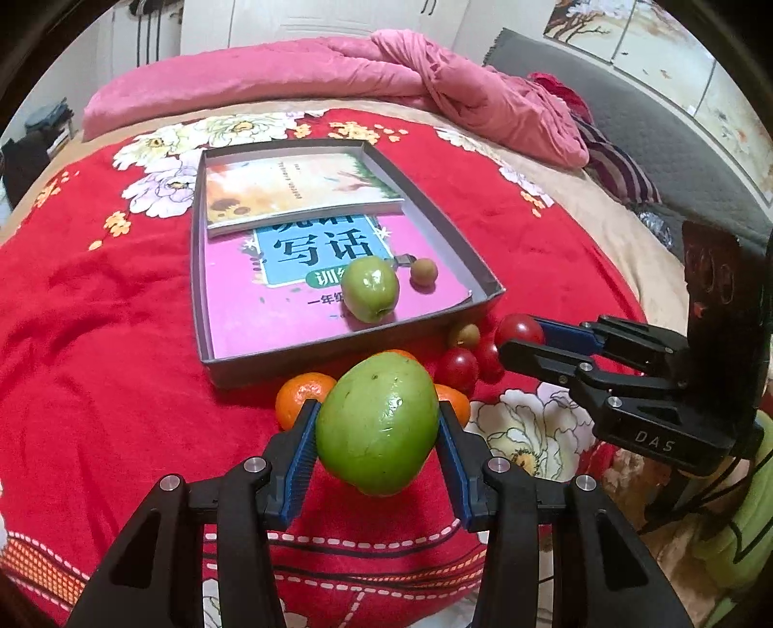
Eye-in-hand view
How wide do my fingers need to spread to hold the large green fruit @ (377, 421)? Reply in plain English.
roughly 0.041 metres

